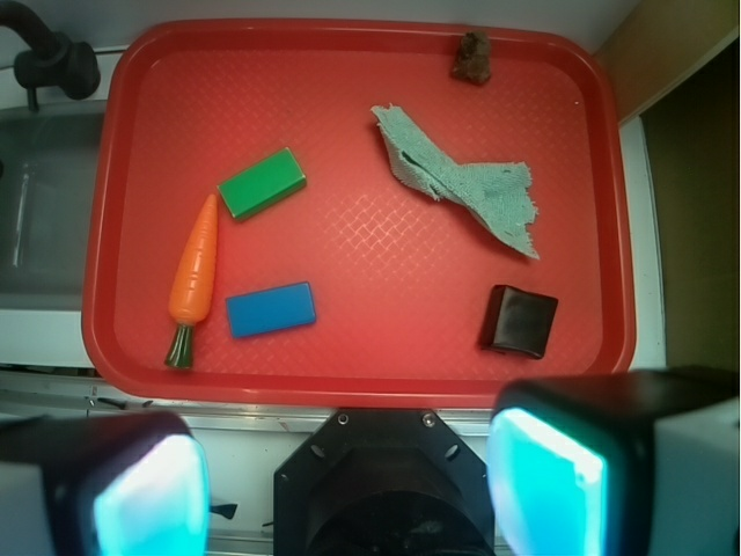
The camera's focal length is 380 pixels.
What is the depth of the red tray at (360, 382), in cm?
27.8
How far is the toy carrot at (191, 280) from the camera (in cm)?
26.0
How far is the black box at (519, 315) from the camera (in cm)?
26.2
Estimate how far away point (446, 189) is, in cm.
26.9
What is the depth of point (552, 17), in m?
0.276
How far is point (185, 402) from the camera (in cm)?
26.6
